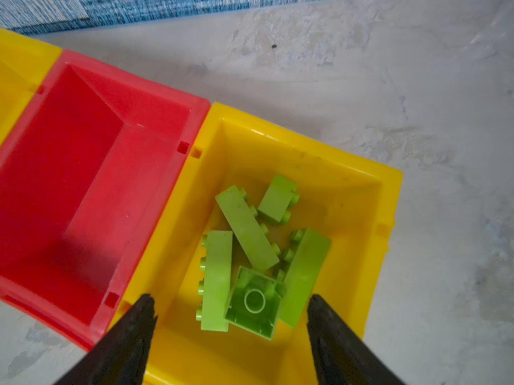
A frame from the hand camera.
Tell the distance of the fingers tips to the yellow container at pixel (241, 149). -> ~0.100 m
hmm, the red container at pixel (48, 231)... left of my hand or right? -> left
How much approach distance remains between the fingertips and the red container at pixel (48, 231)? -> ~0.089 m
